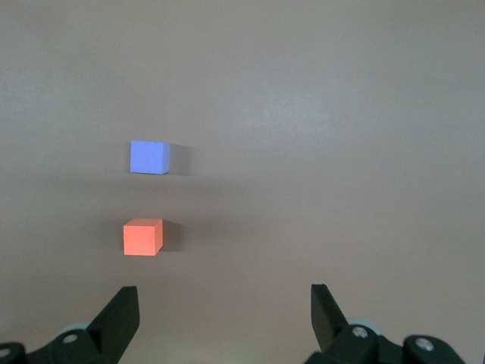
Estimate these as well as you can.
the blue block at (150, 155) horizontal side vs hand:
Left
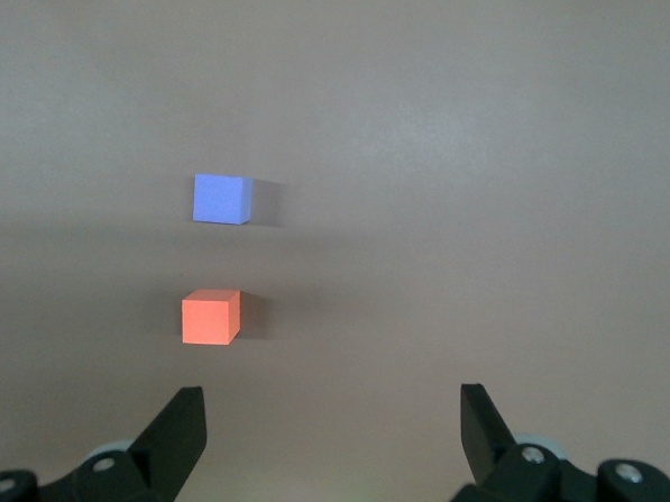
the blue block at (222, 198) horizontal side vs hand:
Left
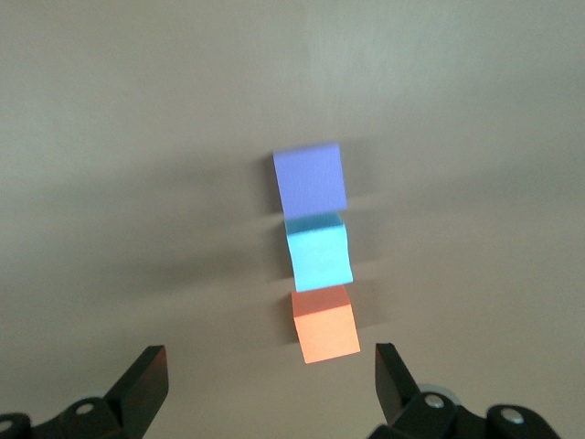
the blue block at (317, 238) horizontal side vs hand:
Right
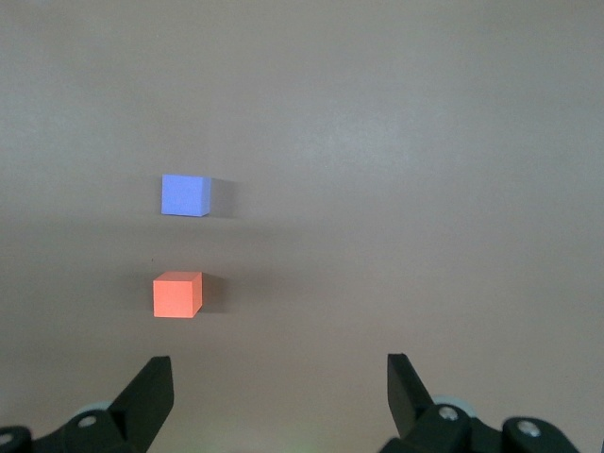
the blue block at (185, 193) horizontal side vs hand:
Left
